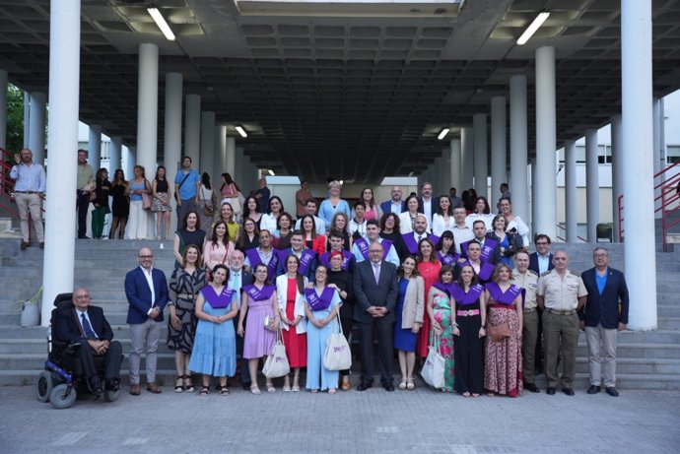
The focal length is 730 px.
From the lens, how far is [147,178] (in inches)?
641

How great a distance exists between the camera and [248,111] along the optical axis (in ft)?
86.6

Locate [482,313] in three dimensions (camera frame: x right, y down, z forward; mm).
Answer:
(1756, 1070, 8977)

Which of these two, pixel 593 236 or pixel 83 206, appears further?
pixel 593 236

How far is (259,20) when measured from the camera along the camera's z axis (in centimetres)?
1552

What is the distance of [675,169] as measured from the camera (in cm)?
3909

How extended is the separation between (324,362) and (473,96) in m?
16.2

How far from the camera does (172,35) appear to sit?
54.2 feet

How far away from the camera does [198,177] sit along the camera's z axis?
1570cm

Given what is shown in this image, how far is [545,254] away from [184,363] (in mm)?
4954

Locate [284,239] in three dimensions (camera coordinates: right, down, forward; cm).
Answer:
(-79, 18, 1027)

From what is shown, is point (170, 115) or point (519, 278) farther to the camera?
point (170, 115)

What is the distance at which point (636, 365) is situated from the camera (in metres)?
9.62

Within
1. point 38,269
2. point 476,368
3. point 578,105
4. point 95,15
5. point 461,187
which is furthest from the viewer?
point 461,187

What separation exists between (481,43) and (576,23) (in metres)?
2.25

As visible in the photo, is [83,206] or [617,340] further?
[83,206]

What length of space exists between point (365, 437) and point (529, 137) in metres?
26.3

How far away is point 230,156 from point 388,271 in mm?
23043

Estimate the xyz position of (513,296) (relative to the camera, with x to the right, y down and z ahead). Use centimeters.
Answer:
(213, 86, 892)

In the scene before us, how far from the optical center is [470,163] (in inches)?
1121

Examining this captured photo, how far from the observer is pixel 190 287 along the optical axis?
30.0ft

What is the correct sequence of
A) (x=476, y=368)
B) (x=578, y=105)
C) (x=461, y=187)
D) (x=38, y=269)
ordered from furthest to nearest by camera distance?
1. (x=461, y=187)
2. (x=578, y=105)
3. (x=38, y=269)
4. (x=476, y=368)

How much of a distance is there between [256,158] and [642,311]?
94.8 feet
